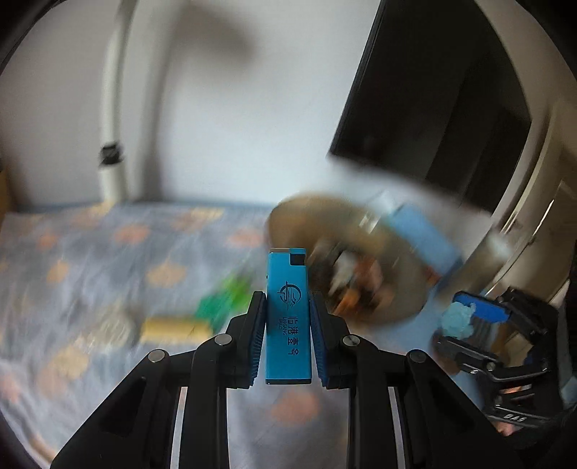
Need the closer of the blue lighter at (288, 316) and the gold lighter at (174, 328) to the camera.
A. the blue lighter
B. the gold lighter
A. the blue lighter
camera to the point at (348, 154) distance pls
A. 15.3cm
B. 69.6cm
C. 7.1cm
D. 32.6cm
D. 32.6cm
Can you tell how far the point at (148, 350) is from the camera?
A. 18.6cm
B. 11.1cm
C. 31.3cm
A. 18.6cm
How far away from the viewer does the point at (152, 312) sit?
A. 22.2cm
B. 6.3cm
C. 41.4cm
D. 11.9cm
A. 22.2cm
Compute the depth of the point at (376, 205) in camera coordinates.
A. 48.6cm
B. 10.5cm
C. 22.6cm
A. 48.6cm
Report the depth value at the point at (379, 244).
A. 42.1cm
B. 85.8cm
A. 42.1cm
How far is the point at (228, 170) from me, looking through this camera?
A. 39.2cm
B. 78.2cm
A. 39.2cm
